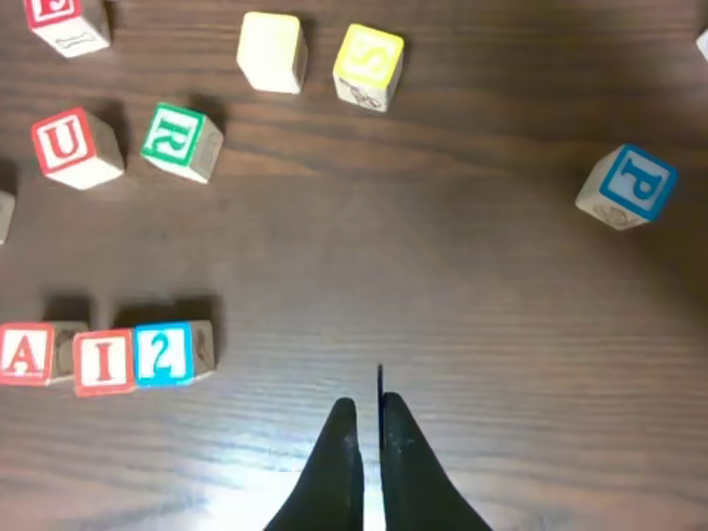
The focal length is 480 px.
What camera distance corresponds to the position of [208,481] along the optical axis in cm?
26.0

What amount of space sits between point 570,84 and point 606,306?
0.410ft

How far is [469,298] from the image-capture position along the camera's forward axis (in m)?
0.26

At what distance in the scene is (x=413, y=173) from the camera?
268mm

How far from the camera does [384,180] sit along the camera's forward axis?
10.59 inches

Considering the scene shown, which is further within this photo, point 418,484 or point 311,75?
point 311,75

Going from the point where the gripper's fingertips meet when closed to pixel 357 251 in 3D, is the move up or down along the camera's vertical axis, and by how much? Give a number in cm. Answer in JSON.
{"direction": "up", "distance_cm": 4.2}

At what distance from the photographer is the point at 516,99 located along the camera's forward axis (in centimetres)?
26.8

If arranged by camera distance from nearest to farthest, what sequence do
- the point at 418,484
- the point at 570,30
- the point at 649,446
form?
the point at 418,484 < the point at 649,446 < the point at 570,30

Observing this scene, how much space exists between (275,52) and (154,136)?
0.251ft

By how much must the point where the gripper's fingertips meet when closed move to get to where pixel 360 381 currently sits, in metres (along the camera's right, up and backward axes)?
(0.003, -0.028, -0.165)

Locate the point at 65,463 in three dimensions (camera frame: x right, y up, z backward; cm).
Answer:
(-16.1, -11.0, -26.6)

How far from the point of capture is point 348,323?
26.3cm

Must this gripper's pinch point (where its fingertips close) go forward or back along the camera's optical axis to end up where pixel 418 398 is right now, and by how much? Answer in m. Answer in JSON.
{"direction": "forward", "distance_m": 0.162}

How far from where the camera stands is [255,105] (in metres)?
0.28

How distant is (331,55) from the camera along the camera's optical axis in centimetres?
27.8

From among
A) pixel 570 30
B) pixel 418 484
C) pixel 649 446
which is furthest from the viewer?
pixel 570 30

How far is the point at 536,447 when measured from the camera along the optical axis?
0.25 meters

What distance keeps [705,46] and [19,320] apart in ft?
1.37

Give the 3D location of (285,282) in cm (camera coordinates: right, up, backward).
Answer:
(-3.8, -0.9, -26.7)

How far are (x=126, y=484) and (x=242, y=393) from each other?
8.2cm

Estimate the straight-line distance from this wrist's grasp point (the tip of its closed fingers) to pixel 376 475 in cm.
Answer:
17.8

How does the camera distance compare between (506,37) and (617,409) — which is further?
(506,37)

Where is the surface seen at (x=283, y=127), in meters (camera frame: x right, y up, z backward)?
(-0.040, 0.079, -0.276)

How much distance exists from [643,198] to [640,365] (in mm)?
89

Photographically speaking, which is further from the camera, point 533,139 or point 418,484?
point 533,139

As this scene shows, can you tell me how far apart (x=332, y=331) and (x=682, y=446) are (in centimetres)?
19.2
